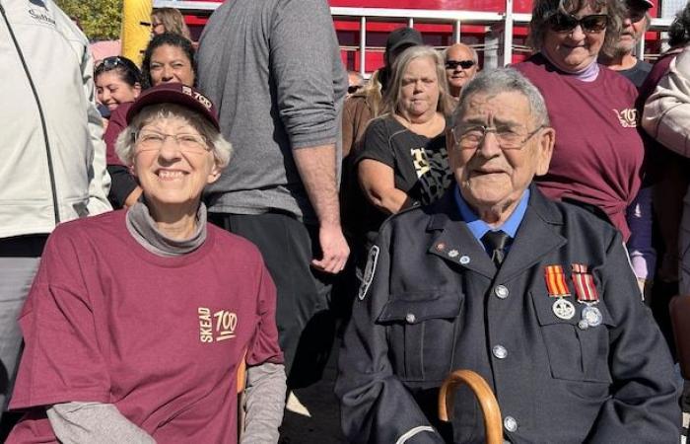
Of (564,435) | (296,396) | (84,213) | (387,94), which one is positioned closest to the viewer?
(564,435)

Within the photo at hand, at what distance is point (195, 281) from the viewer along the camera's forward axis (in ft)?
7.04

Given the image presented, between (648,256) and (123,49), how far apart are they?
529 cm

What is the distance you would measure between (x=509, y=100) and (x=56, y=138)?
56.9 inches

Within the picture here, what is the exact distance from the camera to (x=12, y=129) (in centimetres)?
223

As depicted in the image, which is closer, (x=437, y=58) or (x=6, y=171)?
(x=6, y=171)

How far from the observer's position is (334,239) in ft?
9.05

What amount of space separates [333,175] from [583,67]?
1.11m

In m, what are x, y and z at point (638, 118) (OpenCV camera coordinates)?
(1.19, -0.42, 2.95)

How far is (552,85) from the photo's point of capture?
2.87 metres

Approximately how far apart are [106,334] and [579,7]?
2.11 meters

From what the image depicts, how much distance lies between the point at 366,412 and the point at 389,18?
6.25 meters

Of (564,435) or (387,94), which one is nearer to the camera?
(564,435)

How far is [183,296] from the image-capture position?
2.11m

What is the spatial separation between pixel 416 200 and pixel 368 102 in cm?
112

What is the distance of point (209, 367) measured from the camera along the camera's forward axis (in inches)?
84.0

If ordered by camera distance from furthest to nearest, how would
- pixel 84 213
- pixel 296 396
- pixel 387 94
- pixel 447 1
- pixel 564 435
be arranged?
1. pixel 447 1
2. pixel 296 396
3. pixel 387 94
4. pixel 84 213
5. pixel 564 435

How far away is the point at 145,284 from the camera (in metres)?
2.06

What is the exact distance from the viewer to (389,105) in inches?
143

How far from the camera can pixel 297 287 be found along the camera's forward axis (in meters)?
2.74

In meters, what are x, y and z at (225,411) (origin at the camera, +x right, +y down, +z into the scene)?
(-0.36, 0.58, 2.21)

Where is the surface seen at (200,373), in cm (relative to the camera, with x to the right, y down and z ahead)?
(-42, 44, 211)
